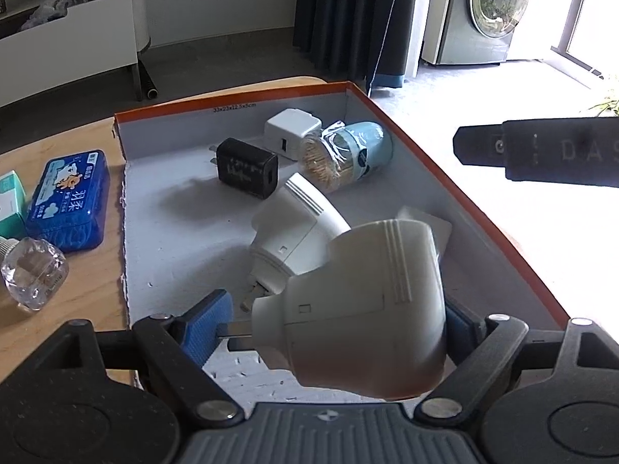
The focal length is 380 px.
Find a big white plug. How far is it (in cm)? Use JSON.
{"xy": [363, 311], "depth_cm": 10.3}
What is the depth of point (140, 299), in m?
0.21
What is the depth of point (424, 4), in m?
1.23
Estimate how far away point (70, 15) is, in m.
0.76
